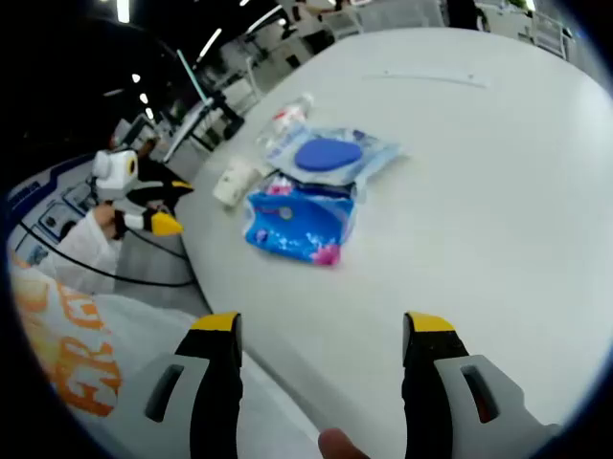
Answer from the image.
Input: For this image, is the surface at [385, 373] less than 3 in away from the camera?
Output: No
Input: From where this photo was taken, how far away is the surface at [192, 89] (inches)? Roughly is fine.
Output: 19
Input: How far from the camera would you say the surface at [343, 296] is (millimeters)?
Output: 188
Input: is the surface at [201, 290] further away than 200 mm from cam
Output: Yes
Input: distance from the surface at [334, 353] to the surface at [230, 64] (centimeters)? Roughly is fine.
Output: 485
